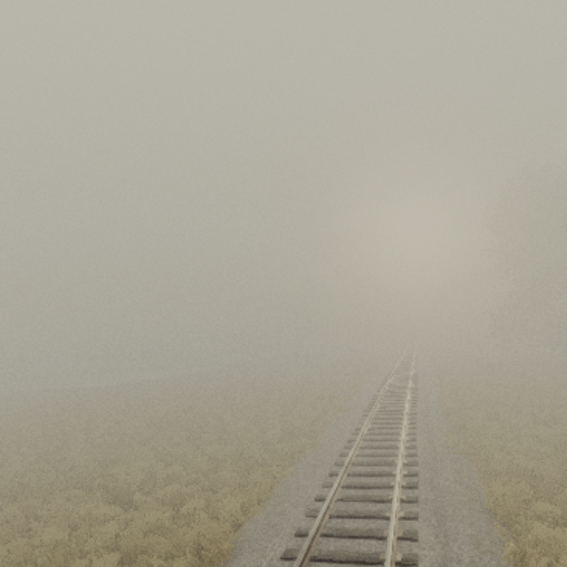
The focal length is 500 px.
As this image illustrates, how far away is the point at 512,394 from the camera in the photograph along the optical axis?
2965cm

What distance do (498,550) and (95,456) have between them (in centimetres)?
1604

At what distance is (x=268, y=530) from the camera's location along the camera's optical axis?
39.9 feet

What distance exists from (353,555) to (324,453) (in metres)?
8.84

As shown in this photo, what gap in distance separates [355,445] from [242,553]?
7.70 meters

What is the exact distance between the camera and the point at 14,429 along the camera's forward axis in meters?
31.0

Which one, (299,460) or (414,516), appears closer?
(414,516)

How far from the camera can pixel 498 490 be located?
1297cm

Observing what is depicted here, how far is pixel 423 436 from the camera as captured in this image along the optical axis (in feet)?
65.4

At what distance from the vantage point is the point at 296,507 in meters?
13.3

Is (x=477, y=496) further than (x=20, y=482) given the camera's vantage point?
No

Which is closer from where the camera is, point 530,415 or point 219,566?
point 219,566

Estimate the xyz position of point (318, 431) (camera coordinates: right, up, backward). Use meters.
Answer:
(1.46, -6.24, -22.95)

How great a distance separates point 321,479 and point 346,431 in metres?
6.89

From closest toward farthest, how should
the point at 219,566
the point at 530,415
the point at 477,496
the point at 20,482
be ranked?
1. the point at 219,566
2. the point at 477,496
3. the point at 20,482
4. the point at 530,415

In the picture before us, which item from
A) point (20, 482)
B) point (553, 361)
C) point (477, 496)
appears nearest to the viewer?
point (477, 496)

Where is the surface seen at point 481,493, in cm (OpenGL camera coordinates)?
(507, -528, -1404)

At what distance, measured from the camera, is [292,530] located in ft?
38.2
